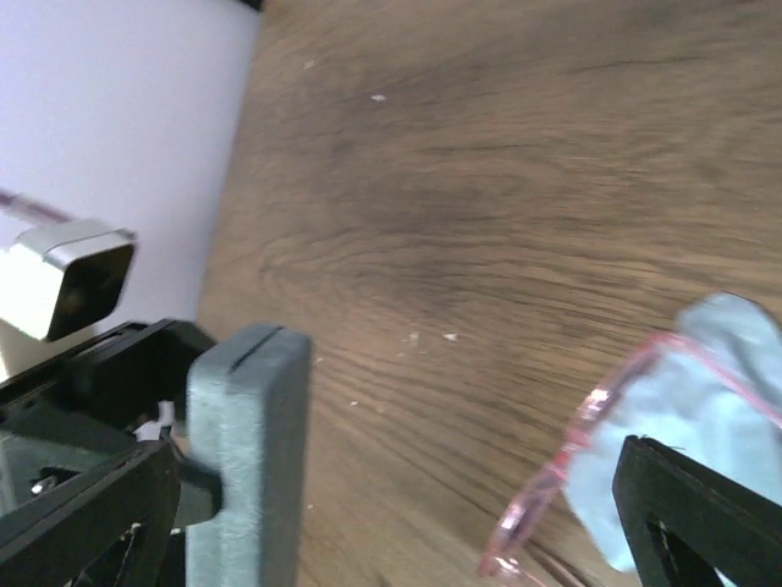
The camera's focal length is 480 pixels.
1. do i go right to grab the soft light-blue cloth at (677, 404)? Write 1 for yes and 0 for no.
1
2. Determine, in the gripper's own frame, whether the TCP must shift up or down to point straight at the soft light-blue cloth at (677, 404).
down
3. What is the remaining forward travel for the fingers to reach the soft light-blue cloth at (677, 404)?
0.100 metres
